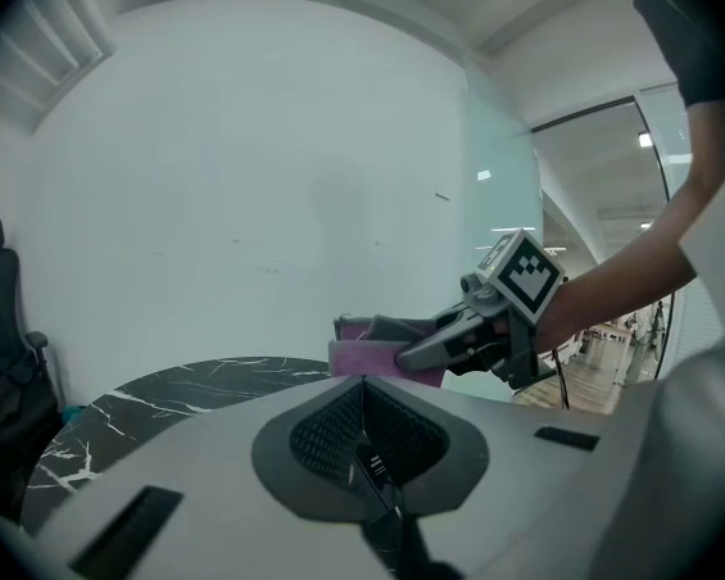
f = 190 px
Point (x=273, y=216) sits 21.4 inches from the camera.
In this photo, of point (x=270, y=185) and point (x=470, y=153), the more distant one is point (x=470, y=153).
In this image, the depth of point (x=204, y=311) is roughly 19.2 inches.
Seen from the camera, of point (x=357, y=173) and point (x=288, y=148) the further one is point (x=357, y=173).
